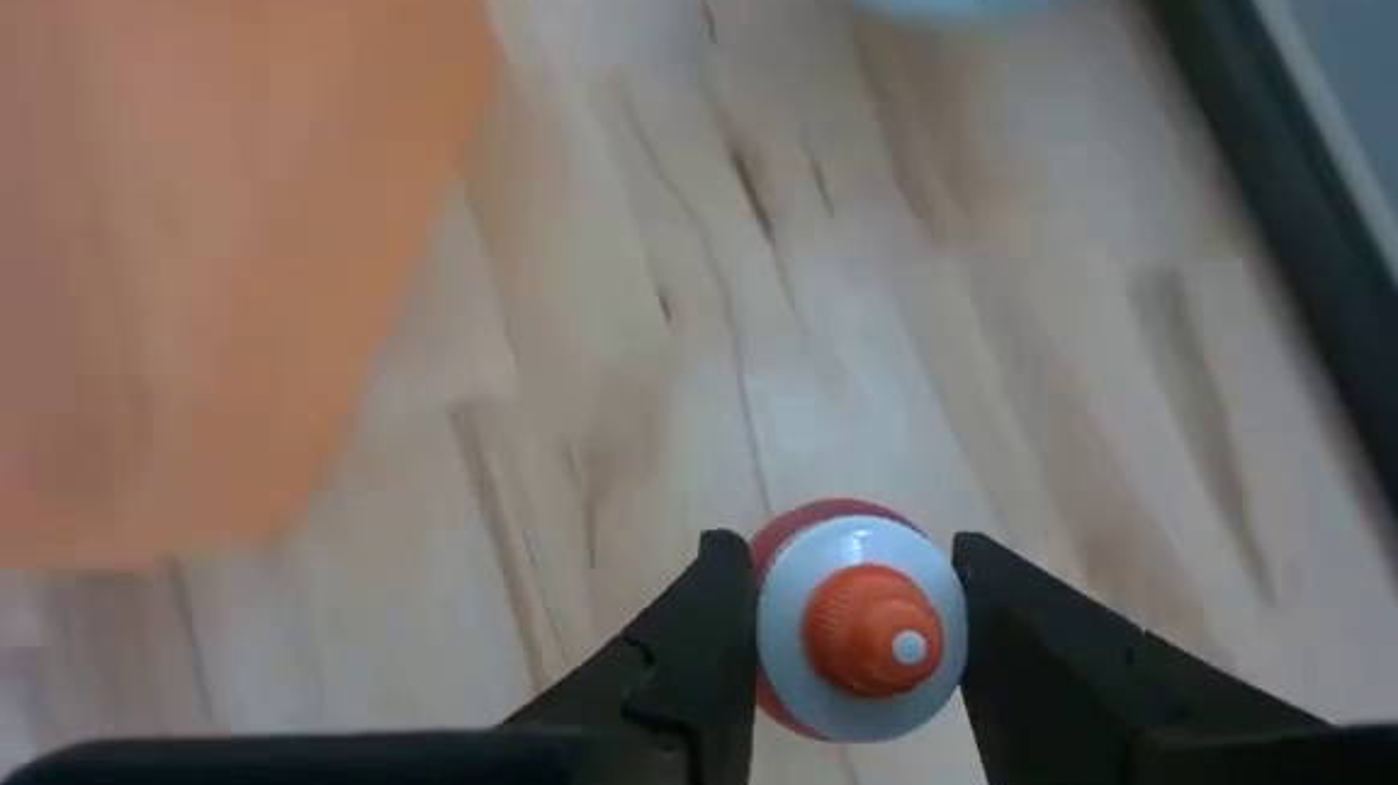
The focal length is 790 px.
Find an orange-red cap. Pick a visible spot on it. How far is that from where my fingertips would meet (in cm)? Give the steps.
Where the fingertips would meet: at (854, 561), depth ≈ 10.9 cm
Orange-red cap: at (869, 618), depth ≈ 8.5 cm
Forward = object depth - fingertip depth = 8.5 - 10.9 = -2.4 cm
Right of the fingertips ≈ -0.1 cm
Down from the fingertips ≈ 0.2 cm
Total distance = √(forward² + right² + down²) = √((-2.4)² + (-0.1)² + 0.2²) = 2.4 cm
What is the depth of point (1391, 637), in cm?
22.4
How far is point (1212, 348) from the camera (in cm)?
23.8
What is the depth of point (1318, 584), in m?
0.225
